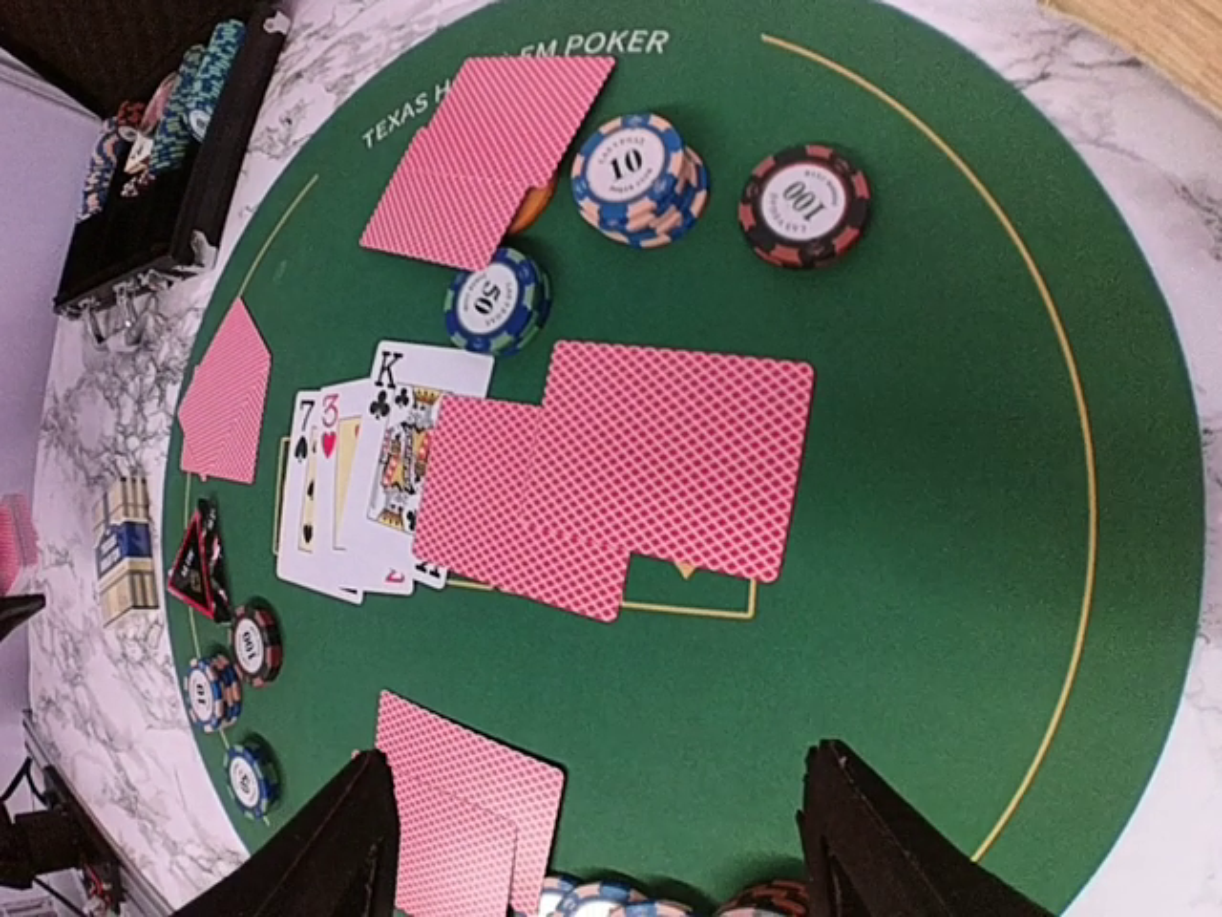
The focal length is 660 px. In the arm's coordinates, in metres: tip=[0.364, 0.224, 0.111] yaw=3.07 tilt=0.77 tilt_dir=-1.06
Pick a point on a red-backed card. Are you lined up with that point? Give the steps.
Red-backed card: pixel (472, 533)
Going straight down, the gripper lands at: (757, 682)
Offset right in the picture ≈ -0.101 m
Offset up in the picture ≈ 0.047 m
Picture right, in the arm's axes = (cos(yaw), sin(yaw)) = (cos(3.07), sin(3.07)) = (-0.997, 0.072)
Picture up, in the arm's axes = (-sin(yaw), cos(yaw)) = (-0.072, -0.997)
Move = offset right * picture right + offset up * picture up = -0.101 * (-0.997, 0.072) + 0.047 * (-0.072, -0.997) = (0.097, -0.054) m
Target = tip + move = (0.364, 0.224) + (0.097, -0.054) = (0.461, 0.170) m
Length of the move = sqrt(0.097^2 + (-0.054)^2) = 0.111 m
Lined up (within 0.02 m)? 0.111 >= 0.02, so no
